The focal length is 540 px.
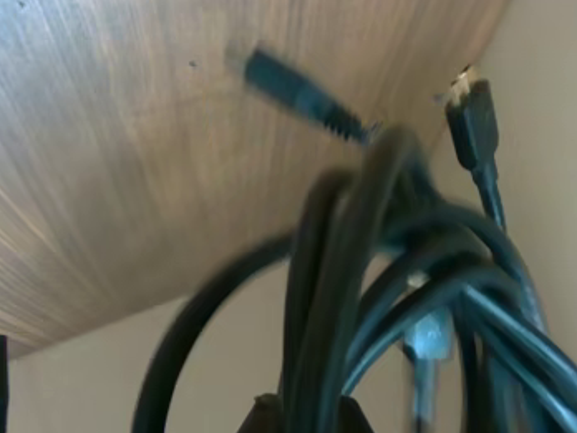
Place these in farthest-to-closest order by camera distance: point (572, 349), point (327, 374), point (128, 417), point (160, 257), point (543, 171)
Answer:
point (128, 417), point (160, 257), point (572, 349), point (543, 171), point (327, 374)

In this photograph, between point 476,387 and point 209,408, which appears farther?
point 209,408

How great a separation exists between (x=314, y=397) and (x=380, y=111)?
571 mm

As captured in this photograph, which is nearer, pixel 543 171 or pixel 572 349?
pixel 543 171

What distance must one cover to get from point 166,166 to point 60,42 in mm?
193

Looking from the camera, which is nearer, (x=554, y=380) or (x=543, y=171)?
(x=554, y=380)

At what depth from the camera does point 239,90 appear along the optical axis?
49.2 cm

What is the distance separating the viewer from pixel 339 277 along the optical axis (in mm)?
91

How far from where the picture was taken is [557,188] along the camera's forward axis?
0.562m

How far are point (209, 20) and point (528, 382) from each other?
13.89 inches

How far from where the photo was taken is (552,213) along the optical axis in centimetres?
58.2

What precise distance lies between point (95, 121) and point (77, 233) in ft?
0.596

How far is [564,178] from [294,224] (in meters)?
0.387

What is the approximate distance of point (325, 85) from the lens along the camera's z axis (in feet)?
1.758

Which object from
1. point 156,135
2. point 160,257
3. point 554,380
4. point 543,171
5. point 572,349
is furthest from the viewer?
point 160,257

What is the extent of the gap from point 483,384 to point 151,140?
424 millimetres

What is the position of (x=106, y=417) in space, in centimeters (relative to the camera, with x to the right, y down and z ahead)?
(-27.0, 30.0, 80.2)

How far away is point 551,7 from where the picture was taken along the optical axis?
489mm

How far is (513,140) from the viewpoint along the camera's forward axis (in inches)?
23.80

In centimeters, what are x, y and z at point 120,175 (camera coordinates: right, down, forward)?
(-16.3, -4.0, 53.2)

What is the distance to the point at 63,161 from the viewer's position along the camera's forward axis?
1.581 feet

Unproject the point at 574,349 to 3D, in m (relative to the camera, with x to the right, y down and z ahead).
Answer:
(0.346, 0.161, 0.629)

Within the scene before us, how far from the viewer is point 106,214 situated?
1.920ft
